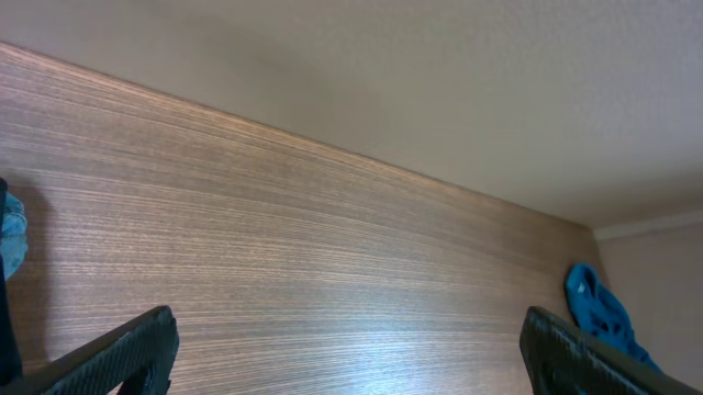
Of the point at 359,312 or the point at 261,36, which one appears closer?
the point at 261,36

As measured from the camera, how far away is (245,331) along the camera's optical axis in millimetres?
330

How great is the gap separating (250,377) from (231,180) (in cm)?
19.2

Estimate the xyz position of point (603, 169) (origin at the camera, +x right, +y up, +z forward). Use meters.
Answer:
(0.391, 0.045, 0.549)

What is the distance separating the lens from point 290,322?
359mm

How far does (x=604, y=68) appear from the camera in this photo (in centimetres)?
33.4

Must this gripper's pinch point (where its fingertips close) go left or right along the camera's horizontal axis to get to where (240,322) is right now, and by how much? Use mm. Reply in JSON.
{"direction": "left", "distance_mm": 104}

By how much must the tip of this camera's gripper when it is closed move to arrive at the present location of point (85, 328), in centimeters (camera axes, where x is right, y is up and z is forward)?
(-19.9, -6.4, 16.9)

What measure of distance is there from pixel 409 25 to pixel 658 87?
281 mm

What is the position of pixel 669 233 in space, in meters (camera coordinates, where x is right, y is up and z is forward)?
(0.696, -0.076, 0.774)

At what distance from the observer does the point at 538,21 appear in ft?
0.925

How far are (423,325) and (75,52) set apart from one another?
46.8 centimetres

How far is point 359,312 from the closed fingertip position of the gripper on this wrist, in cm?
32.9

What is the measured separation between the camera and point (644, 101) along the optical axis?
384 mm

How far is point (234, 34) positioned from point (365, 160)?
0.824 feet

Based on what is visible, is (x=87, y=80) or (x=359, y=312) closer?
(x=87, y=80)

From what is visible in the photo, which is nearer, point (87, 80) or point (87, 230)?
point (87, 230)

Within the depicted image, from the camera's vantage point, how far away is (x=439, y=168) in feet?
1.779

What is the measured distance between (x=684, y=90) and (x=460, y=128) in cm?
22.6

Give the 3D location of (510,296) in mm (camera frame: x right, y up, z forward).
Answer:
(264, -165, 593)

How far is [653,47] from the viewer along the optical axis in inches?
12.23

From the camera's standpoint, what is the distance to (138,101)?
0.344 metres

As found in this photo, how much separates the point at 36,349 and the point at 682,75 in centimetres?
59.5

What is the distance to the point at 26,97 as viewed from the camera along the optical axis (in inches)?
11.53

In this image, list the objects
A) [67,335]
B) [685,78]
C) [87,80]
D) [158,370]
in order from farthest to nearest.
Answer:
[685,78]
[87,80]
[67,335]
[158,370]

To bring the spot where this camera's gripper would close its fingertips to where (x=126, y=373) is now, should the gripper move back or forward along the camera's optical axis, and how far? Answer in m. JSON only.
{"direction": "back", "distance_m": 0.020}

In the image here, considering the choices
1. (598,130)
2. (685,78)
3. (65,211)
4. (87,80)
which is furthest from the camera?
(598,130)
